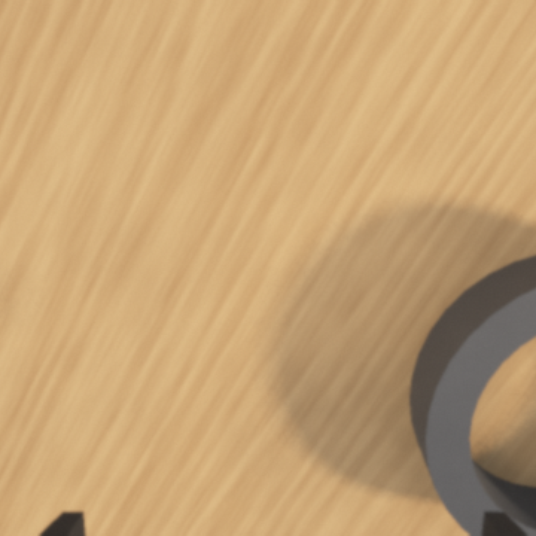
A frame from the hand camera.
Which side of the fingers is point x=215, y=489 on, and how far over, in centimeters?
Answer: Left 2.6 cm.
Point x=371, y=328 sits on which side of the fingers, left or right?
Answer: Right.
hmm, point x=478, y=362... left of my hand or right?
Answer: Right.
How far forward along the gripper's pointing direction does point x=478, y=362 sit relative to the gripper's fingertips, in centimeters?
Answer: Approximately 3.9 cm.
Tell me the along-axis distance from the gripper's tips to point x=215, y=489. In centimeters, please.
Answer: Approximately 6.7 cm.
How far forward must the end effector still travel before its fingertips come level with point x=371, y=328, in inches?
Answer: Approximately 2.5 in.
